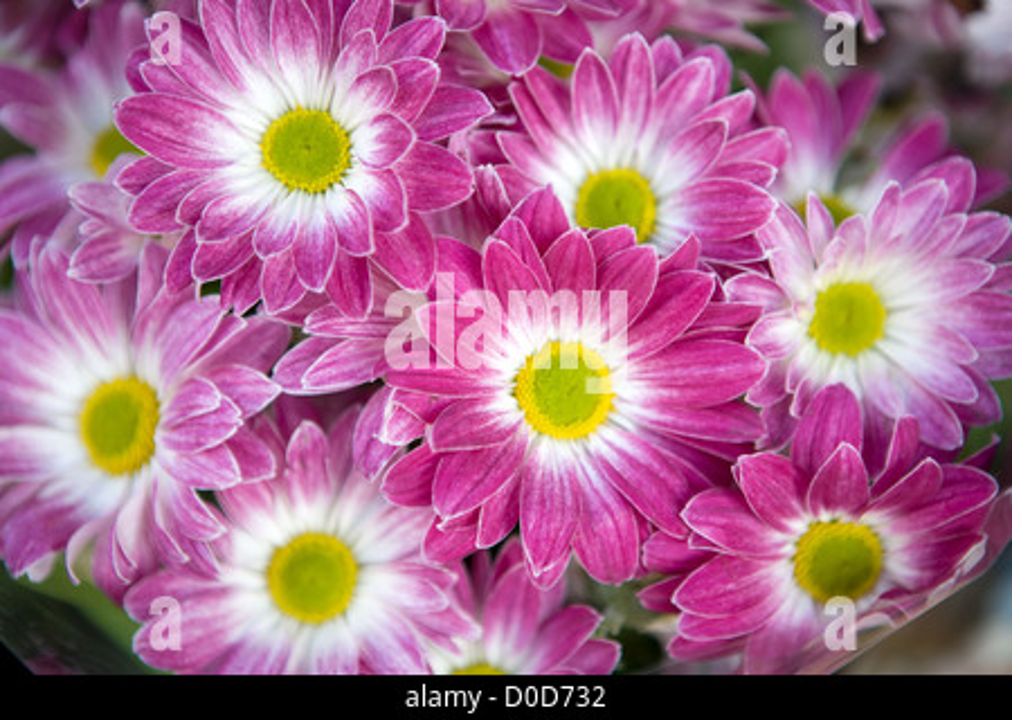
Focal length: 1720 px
the small pink flower at [815, 543] distance from viewpoint - 26.6 cm.
the yellow pollen disc at [120, 426] span across - 1.5 cm.
the small pink flower at [815, 543] length estimate - 5.4 cm.
the pink chrysanthemum bloom at [572, 392] measured width - 5.9 cm.
